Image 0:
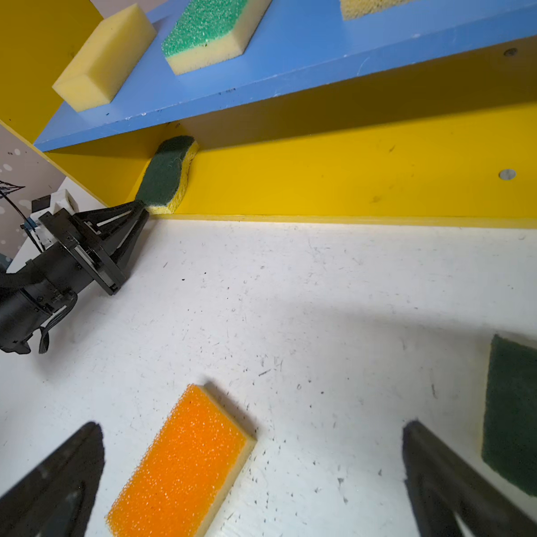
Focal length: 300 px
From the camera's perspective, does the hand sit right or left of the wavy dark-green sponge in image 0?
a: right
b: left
a

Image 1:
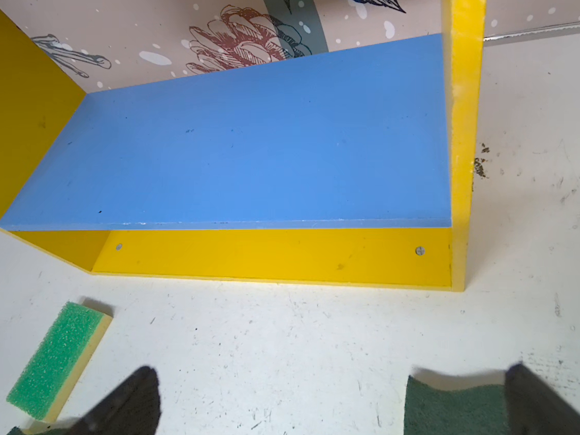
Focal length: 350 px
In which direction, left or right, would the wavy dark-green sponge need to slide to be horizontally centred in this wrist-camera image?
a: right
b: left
b

